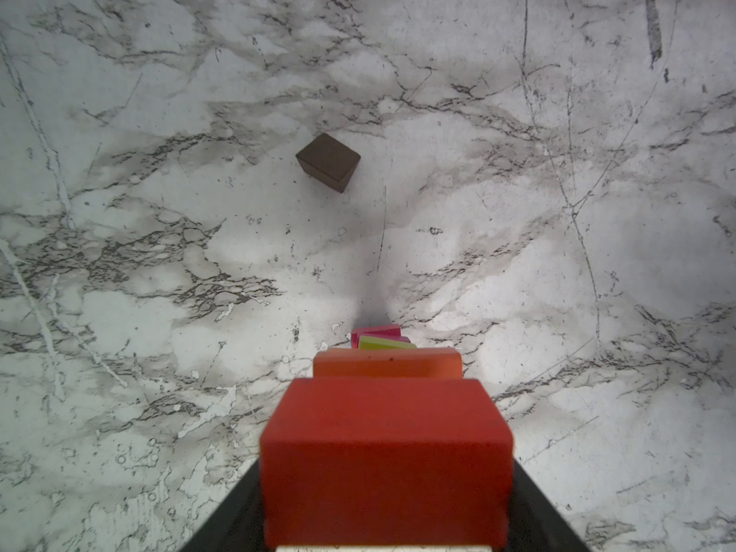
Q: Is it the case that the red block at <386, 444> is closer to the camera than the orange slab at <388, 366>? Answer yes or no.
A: Yes.
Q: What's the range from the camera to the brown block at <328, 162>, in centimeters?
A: Approximately 19.0 cm.
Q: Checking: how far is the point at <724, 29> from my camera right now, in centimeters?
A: Approximately 21.4 cm.
